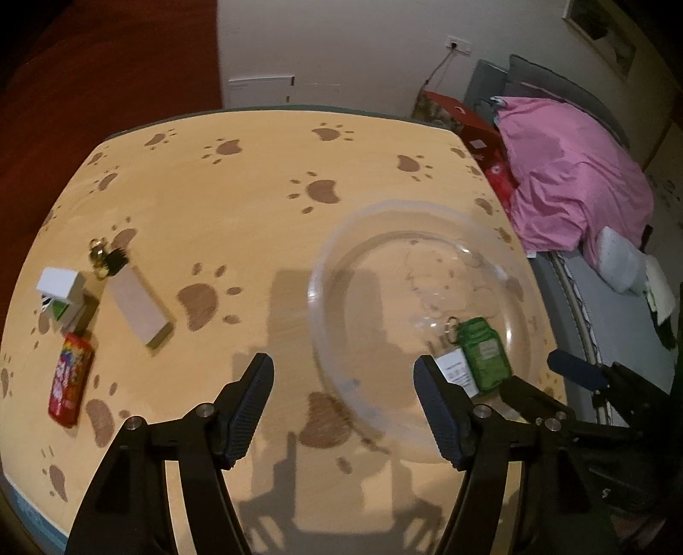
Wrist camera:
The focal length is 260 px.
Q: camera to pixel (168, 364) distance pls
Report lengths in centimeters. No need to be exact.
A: 18 cm
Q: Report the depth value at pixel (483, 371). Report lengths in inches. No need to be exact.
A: 7 in
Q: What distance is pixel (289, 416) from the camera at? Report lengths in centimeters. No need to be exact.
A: 17 cm
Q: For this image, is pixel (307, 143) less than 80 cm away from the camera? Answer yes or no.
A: Yes
